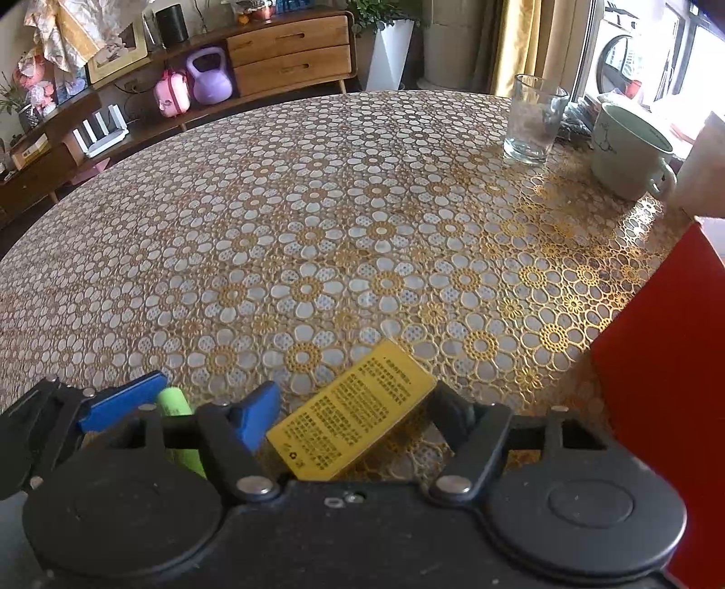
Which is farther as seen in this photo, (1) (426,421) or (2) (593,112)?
(2) (593,112)

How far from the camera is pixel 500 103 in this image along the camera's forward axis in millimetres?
351

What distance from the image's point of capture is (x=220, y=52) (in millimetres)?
973

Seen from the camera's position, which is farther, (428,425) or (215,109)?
(215,109)

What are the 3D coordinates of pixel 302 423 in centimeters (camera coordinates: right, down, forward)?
(-2.1, 4.4, 12.5)

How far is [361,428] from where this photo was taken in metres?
0.120

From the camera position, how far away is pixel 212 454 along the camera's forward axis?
6.6cm

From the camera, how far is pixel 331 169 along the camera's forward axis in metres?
0.271

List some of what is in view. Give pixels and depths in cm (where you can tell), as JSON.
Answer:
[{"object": "glass", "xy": [533, 120]}, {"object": "yellow box", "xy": [351, 415], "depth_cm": 12.4}, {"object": "table", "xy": [316, 217], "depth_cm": 23.8}]

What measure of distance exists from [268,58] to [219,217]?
124.9cm

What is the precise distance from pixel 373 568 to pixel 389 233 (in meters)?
0.208

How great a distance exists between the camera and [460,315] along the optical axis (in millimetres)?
188

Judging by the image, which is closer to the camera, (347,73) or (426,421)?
(426,421)

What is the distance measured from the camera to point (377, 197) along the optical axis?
24.7 cm

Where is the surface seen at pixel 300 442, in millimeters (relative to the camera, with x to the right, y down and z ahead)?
(-22, 51, 121)

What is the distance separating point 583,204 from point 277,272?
0.263m

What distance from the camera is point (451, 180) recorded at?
25.6 cm

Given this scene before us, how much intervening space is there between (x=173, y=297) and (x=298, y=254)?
9.2cm
